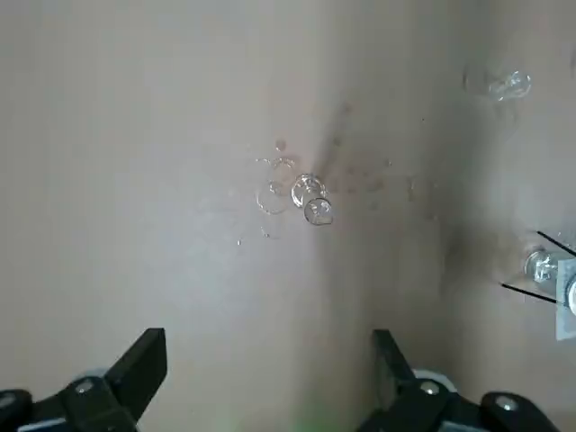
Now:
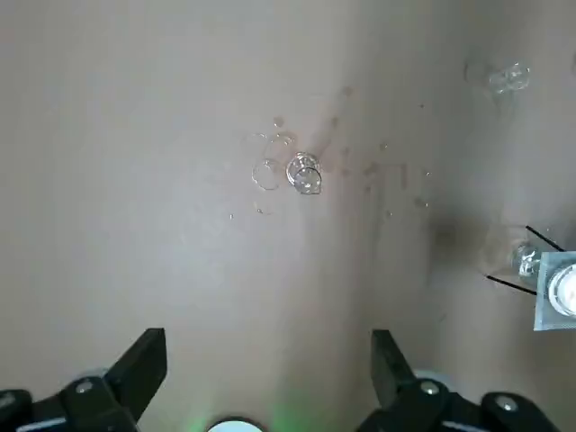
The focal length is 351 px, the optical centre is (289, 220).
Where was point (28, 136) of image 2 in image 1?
[31, 176]
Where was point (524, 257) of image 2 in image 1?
[538, 263]
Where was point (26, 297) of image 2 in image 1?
[36, 337]
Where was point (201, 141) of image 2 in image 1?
[203, 170]
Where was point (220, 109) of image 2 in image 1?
[220, 136]
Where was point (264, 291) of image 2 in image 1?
[276, 315]
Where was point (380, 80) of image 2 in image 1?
[379, 96]
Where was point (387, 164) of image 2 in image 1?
[392, 179]
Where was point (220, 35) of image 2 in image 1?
[216, 63]
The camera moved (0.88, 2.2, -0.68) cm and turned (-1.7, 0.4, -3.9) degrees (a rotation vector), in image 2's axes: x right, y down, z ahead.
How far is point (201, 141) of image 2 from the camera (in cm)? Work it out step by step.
Same point in image 1: (203, 170)
Lens distortion: small
Without the rotation = (203, 170) rotated by (1.7, -0.4, 3.9) degrees = (204, 153)
Parallax in y = 153 - 141 = 12 px
Pixels from centre = 153 - 220 = -67 px
Depth = (focal length · move down - pixels from centre · move ahead) / parallax = (351 · 2.2 - (-67) · (-0.68)) / 12 = (772.2 - 45.56) / 12 = 726.64 / 12 = 60.6 cm
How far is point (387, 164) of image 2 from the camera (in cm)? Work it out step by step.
Same point in image 1: (392, 179)
Lens distortion: small
Without the rotation = (392, 179) rotated by (1.7, -0.4, 3.9) degrees = (393, 176)
Parallax in y = 176 - 164 = 12 px
Pixels from centre = 176 - 220 = -44 px
Depth = (focal length · move down - pixels from centre · move ahead) / parallax = (351 · 2.2 - (-44) · (-0.68)) / 12 = (772.2 - 29.92) / 12 = 742.28 / 12 = 61.9 cm
